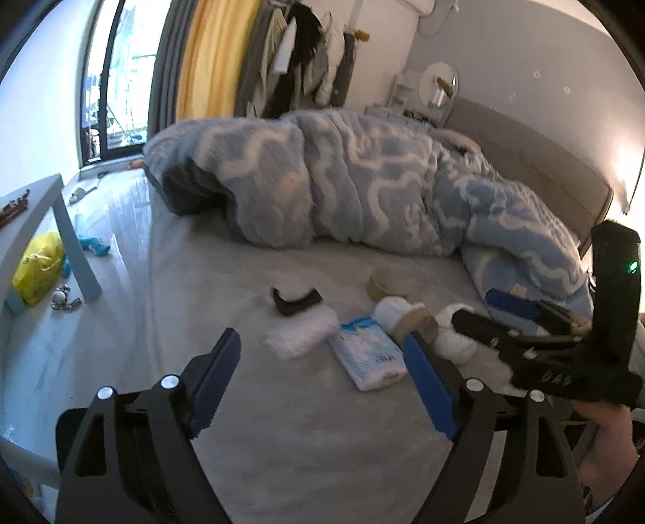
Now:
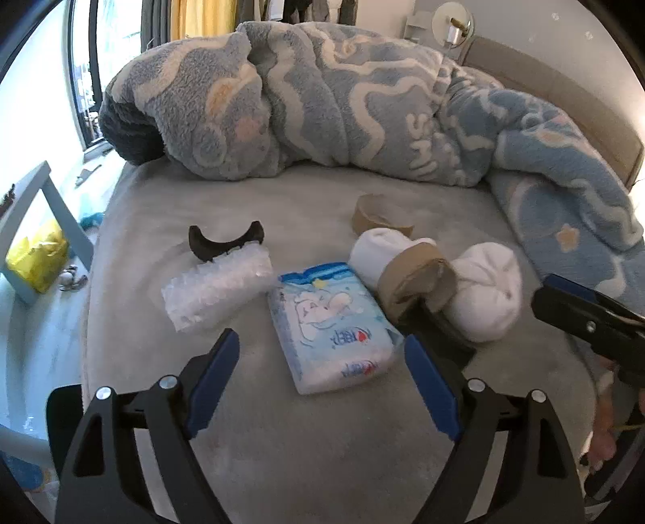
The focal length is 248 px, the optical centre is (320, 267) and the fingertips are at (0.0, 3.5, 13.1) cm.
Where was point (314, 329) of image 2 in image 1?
[365, 355]
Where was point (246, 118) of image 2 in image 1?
[299, 205]
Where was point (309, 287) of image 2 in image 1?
[355, 332]
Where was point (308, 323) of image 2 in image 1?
[360, 352]
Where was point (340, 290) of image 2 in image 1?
[372, 334]
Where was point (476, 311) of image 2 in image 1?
[449, 344]
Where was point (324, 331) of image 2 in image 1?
[370, 356]
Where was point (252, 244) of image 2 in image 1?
[323, 305]
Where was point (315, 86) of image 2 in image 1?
[346, 183]
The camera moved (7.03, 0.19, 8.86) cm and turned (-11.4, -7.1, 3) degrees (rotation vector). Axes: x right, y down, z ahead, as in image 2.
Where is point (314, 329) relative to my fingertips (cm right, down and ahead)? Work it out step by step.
In image 1: (365, 355)
Lens distortion: small
With the camera's turn undone = (365, 355) rotated by (11.4, 7.1, -3) degrees = (398, 301)
Shift in x = 398 - 314 = 84 px
Pixels from centre = 398 - 320 = 78 px
Depth = (focal length * move right - pixels from centre * move ahead) / shift = (248 * 7.03 - 78 * 8.86) / 84 = (1743.44 - 691.08) / 84 = 1052.36 / 84 = 12.5 cm
Right of the camera = (x - centre x) * depth / focal length = (314 - 320) * 12.5 / 248 = -0.3 cm
Down from the camera = (y - centre y) * depth / focal length = (329 - 267) * 12.5 / 248 = 3.1 cm
From the fingertips = (right, down, depth) - fingertips = (-0.3, 3.1, 12.5) - (0.0, 3.5, 13.1) = (-0.3, -0.4, -0.6) cm
If I closed now, would that point be between the fingertips? yes
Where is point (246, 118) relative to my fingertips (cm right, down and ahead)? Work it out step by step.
In image 1: (299, 205)
Lens distortion: too large to triangulate
Depth ~ 18.1 cm
Right of the camera ~ -6.4 cm
Down from the camera ~ -13.0 cm
From the fingertips = (right, down, depth) - fingertips = (-6.4, -13.0, 18.1) - (0.0, 3.5, 13.1) = (-6.4, -16.5, 5.0) cm
If I closed now, would that point be between the fingertips? no
